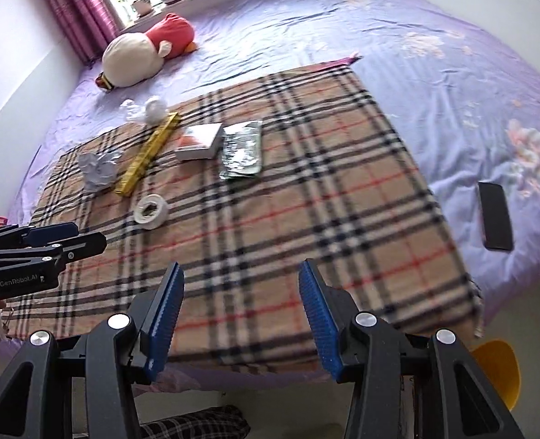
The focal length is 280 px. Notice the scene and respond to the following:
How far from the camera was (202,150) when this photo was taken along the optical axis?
314mm

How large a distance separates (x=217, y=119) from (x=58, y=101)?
1.474 metres

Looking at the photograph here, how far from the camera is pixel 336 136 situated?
296 millimetres

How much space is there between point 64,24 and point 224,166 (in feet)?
6.153

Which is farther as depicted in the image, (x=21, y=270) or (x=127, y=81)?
(x=127, y=81)

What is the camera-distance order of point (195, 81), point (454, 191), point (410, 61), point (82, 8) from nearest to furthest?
point (454, 191) → point (410, 61) → point (195, 81) → point (82, 8)

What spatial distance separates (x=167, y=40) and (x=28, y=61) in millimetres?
838

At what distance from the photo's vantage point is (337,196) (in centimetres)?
25.4

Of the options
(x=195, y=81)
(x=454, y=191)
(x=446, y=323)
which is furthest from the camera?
(x=195, y=81)

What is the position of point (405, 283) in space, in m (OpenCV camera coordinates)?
(0.106, 0.051, 0.196)

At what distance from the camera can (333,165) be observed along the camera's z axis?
274mm

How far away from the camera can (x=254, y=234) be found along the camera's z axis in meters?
0.254

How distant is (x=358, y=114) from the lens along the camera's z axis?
30.7 centimetres

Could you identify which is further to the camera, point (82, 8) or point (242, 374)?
point (82, 8)

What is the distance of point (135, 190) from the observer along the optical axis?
328mm

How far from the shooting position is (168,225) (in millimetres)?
284

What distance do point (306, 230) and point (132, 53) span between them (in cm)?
123.3

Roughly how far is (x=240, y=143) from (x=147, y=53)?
1.099 metres

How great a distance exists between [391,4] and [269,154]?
141.2 centimetres

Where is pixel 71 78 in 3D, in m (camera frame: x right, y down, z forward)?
(-1.236, -0.867, 1.272)

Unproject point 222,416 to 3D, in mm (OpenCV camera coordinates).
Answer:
(-112, 532, 610)

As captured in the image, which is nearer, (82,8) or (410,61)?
(410,61)

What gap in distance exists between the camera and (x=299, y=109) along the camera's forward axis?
1.102 feet
